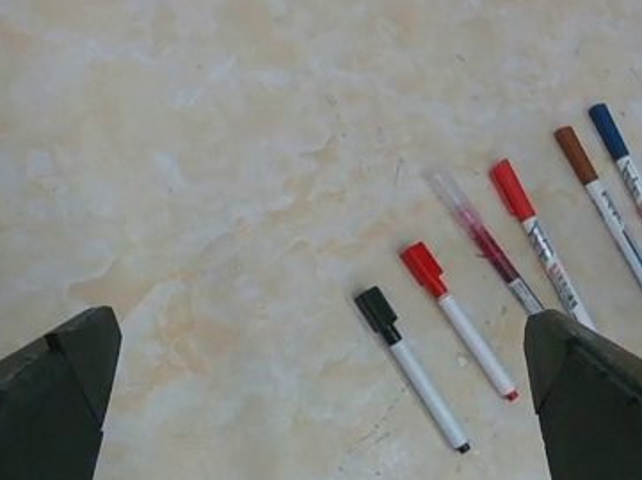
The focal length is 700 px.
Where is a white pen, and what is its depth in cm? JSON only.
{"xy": [420, 260], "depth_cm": 40.2}
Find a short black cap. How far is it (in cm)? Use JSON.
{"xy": [372, 301], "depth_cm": 38.8}
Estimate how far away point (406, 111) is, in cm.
44.7
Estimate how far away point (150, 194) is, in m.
0.378
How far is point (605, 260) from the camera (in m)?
0.459
